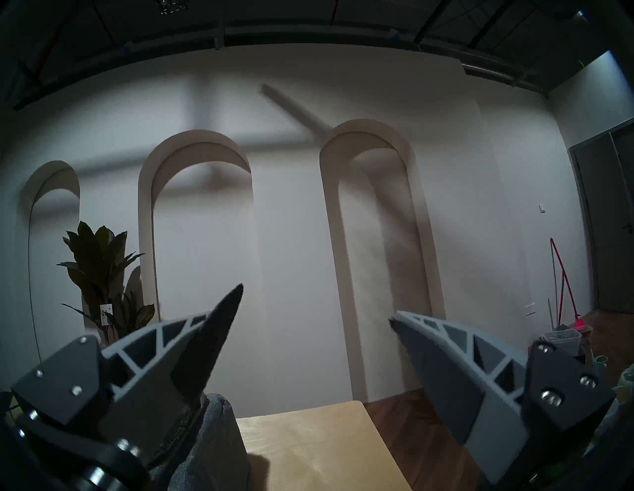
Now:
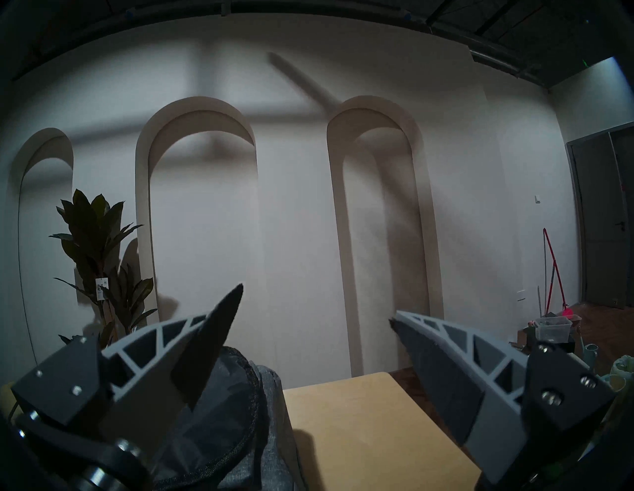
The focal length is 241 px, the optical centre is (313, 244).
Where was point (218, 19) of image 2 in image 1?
[212, 53]
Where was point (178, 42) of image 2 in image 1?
[175, 77]
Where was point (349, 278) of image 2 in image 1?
[349, 300]
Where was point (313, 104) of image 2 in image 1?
[305, 131]
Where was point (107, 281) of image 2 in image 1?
[111, 307]
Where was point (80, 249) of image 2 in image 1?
[85, 276]
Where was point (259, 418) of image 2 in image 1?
[187, 439]
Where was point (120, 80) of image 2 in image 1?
[122, 115]
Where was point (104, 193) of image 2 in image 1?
[107, 224]
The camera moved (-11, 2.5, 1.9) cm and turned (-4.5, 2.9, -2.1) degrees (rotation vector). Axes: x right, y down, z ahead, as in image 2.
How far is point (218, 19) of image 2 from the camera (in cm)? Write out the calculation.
Same point in image 1: (212, 53)
Lens distortion: too large to triangulate
Estimated depth: about 153.9 cm
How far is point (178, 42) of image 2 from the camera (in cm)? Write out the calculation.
Same point in image 1: (175, 77)
Lens distortion: too large to triangulate
Estimated depth: about 148.0 cm
